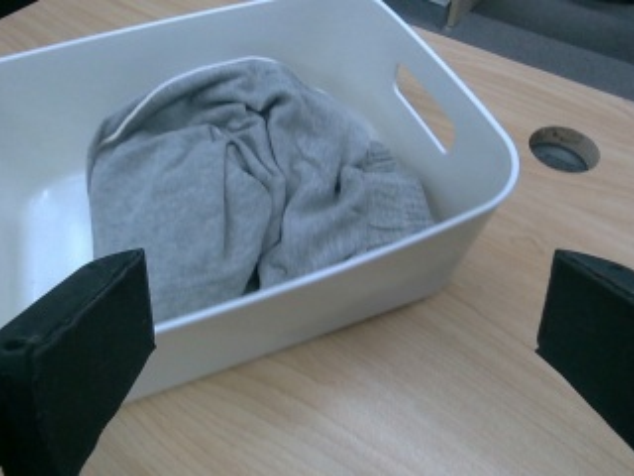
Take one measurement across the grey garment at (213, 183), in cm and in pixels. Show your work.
Real span ≈ 18.6 cm
Endpoints: (94, 224), (366, 133)
Span in the image = sqrt((366 - 94)^2 + (224 - 133)^2) = 287 px
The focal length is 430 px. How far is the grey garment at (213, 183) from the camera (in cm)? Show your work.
Distance = focal length * real span / span in the image = 430 * 18.6 / 287 = 27.9 cm
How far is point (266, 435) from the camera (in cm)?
21.7
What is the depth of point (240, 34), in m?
0.285
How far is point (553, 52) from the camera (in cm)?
136.9
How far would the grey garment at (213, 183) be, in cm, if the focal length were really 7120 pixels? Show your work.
Distance = focal length * real span / span in the image = 7120 * 18.6 / 287 = 461.4 cm
